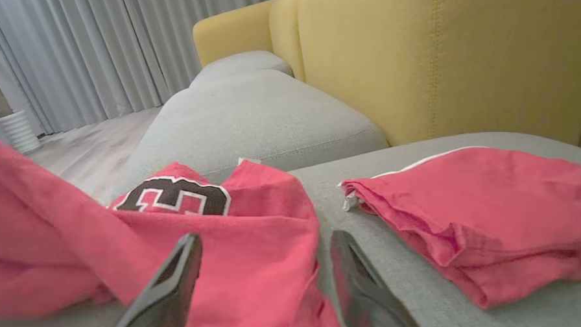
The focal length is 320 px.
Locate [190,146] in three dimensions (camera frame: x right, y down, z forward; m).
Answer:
(-0.201, -0.035, 0.642)

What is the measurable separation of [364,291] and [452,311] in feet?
0.444

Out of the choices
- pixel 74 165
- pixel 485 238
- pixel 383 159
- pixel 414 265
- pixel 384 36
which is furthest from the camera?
pixel 74 165

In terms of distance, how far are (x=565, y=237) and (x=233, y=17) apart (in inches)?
110.40

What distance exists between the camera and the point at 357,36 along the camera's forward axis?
30.17 inches

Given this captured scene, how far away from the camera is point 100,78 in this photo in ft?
11.083

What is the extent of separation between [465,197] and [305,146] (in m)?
0.390

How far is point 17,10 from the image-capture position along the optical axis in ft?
10.032

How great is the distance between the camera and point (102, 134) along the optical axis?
279.8 centimetres

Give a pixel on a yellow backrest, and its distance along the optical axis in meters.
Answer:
(430, 42), 0.525 meters

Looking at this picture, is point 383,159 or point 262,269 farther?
point 383,159

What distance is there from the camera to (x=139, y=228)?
0.197m

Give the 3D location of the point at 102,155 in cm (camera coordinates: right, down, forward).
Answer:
(-131.6, -6.4, 215.8)

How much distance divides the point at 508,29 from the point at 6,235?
632mm

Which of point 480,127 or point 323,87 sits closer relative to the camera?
point 480,127

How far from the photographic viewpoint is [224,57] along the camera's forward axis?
2.735 metres

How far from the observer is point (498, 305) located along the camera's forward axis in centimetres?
17.7

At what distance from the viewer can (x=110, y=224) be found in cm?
18.4
